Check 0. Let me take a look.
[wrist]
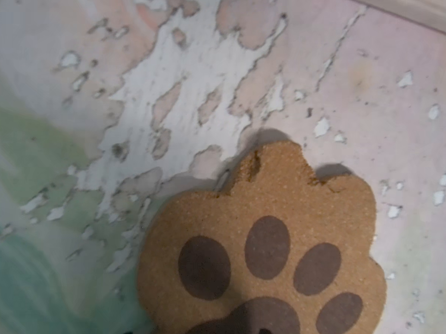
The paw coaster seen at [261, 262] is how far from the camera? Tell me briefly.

Close to 99 millimeters.

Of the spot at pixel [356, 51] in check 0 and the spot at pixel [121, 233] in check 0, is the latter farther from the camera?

Nope.

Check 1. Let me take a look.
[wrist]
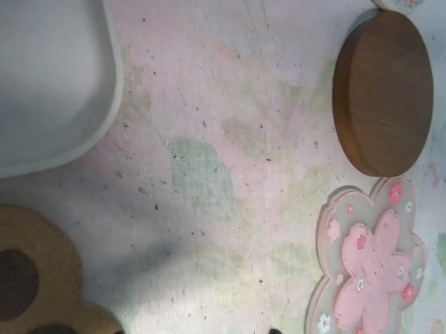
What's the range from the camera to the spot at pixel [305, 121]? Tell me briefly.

Roughly 175 millimeters.

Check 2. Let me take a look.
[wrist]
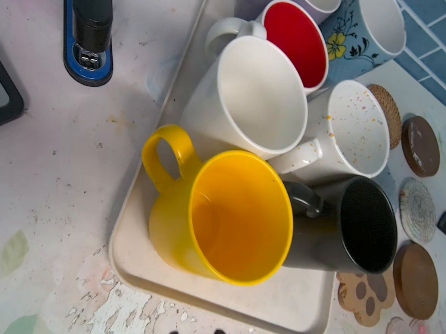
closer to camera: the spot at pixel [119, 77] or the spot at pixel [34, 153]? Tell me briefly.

I'd say the spot at pixel [34, 153].

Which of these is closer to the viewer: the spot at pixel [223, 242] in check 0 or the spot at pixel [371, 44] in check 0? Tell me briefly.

Going with the spot at pixel [223, 242] in check 0.

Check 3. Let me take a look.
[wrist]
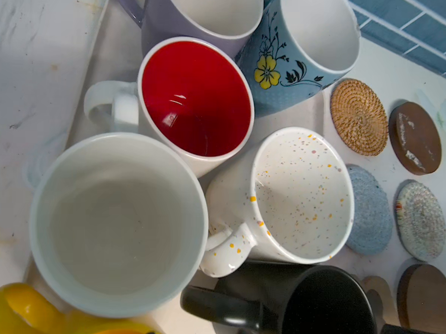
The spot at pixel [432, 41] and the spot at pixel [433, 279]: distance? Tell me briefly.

My estimate is 389 millimeters.

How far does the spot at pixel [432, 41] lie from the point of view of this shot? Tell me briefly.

About 521 millimeters from the camera.

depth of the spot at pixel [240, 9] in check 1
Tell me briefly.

Maybe 148 millimeters.

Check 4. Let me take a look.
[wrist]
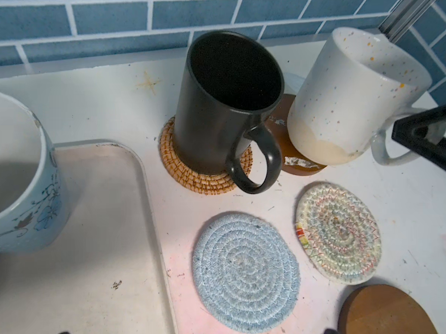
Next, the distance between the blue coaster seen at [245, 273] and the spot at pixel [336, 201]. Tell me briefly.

Looks like 145 millimeters.

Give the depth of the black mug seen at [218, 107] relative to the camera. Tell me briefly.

Looks like 194 millimeters.

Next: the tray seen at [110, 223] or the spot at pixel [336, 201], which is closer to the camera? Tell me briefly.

The nearer one is the tray seen at [110, 223].

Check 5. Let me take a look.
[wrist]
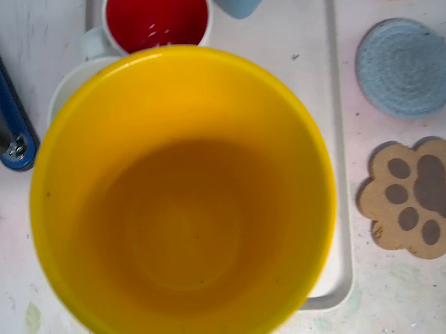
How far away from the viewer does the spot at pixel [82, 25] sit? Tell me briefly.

It's roughly 284 millimeters from the lens.

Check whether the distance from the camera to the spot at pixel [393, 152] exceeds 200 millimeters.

Yep.

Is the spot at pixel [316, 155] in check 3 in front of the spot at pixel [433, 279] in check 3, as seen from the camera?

Yep.

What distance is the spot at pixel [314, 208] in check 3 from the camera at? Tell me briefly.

220 millimeters or so.

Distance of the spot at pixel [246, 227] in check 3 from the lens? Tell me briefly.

The depth is 165 millimeters.

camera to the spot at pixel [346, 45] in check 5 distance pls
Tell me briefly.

The camera is 316 millimeters from the spot at pixel [346, 45] in check 5.

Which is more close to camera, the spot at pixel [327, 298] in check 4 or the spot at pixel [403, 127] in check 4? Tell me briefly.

I'd say the spot at pixel [403, 127] in check 4.

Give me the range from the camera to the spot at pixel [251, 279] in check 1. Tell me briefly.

Depth: 150 millimeters.

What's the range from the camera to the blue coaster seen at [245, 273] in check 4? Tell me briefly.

About 238 millimeters from the camera.

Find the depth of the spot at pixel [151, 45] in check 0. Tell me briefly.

Roughly 87 millimeters from the viewpoint.

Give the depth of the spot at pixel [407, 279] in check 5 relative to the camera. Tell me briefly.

Roughly 278 millimeters from the viewpoint.

